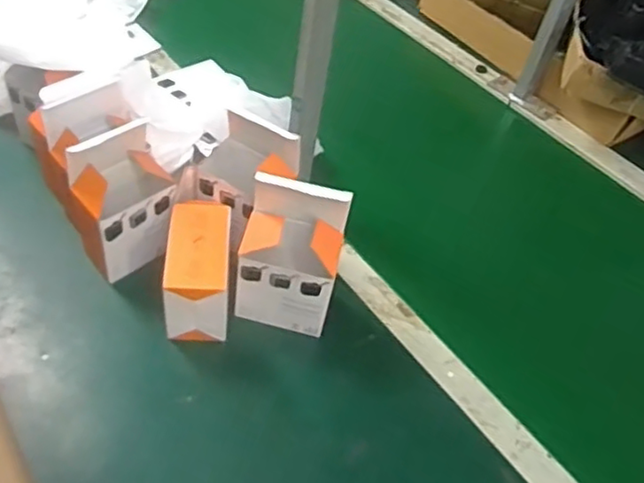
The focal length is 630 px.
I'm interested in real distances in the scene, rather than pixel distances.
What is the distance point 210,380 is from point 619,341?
628 mm

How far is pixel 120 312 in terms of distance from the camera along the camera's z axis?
0.671 metres

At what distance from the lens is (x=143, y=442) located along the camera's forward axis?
590 mm

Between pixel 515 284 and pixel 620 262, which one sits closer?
pixel 620 262

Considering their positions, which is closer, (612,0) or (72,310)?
(72,310)

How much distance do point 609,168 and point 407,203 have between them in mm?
332

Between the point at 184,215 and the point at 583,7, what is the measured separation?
0.671 m

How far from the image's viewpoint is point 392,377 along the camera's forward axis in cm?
66.8

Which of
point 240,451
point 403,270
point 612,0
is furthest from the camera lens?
point 403,270

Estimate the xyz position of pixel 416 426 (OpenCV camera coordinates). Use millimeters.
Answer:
(86, 175, 630)

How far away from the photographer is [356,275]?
29.38 inches

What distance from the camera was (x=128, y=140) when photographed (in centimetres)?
64.2

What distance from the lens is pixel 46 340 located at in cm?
63.1

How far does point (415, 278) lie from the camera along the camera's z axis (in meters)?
1.178

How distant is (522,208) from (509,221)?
0.029 metres

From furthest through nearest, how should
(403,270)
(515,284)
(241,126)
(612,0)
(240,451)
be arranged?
1. (403,270)
2. (515,284)
3. (612,0)
4. (241,126)
5. (240,451)

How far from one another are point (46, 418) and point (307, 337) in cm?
27.4

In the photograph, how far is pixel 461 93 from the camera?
41.24 inches

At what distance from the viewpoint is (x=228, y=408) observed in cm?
62.7

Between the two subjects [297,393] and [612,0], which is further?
[612,0]

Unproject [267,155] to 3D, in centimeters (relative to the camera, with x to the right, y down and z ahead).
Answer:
(-5.9, -9.3, 67.1)

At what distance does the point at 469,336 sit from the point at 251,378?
0.605 metres

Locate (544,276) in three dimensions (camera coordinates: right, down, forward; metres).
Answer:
(0.336, 0.051, 1.038)
